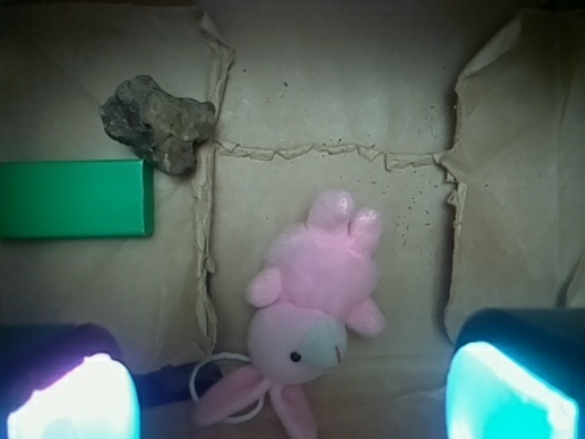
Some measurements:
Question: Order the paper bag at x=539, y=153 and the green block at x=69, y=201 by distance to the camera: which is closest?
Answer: The green block.

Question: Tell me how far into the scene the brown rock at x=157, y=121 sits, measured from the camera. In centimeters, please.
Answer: Approx. 15.0 centimeters.

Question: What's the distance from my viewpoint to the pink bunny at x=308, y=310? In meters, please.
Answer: Approx. 0.165 meters.

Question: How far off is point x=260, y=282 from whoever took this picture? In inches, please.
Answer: Approx. 6.7 inches.

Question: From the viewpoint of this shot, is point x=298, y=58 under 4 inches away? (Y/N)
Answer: N.

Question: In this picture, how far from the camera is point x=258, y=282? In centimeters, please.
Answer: Approx. 17.0 centimeters.

